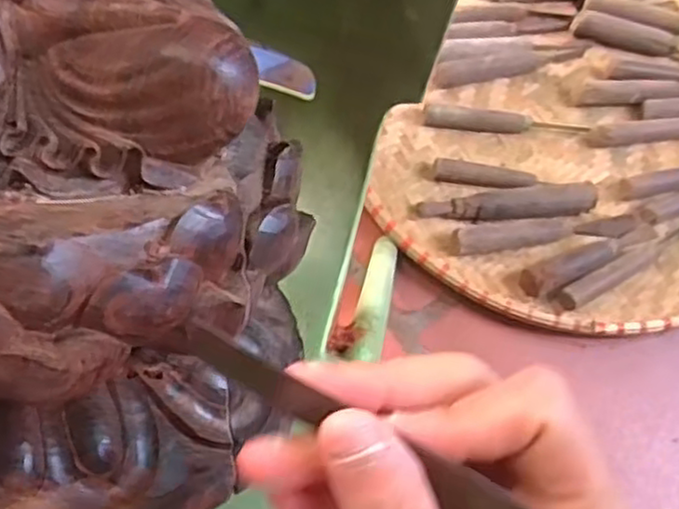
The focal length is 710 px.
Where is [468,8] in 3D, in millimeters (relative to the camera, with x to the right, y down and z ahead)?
(133, -260, 801)

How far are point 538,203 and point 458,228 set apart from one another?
0.081 metres

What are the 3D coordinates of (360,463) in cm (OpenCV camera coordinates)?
(0.5, 4.7, 16.0)

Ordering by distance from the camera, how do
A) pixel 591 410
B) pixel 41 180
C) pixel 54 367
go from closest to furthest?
1. pixel 54 367
2. pixel 41 180
3. pixel 591 410

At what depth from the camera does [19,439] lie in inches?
8.79

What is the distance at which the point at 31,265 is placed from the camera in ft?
0.599

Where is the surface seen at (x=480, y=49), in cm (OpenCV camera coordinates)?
(14.1, -21.0, 77.6)

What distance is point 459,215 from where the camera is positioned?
0.714 meters

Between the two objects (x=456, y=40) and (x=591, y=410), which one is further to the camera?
(x=456, y=40)

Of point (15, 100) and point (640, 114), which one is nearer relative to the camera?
point (15, 100)

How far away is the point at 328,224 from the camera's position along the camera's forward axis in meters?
0.433

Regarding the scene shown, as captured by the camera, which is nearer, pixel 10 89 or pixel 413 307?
pixel 10 89

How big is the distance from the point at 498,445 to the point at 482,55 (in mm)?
661

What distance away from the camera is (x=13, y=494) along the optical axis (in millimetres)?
221

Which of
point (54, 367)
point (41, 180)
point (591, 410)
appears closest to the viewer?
point (54, 367)

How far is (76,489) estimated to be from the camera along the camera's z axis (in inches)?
8.95

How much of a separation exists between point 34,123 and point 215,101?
0.063 metres

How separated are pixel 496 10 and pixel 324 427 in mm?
727

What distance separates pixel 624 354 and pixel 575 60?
0.316 m

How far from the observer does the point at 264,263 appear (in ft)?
0.810

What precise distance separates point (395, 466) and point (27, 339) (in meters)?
0.109

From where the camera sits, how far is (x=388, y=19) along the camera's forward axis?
1.118 ft

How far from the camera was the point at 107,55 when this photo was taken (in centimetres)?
22.1
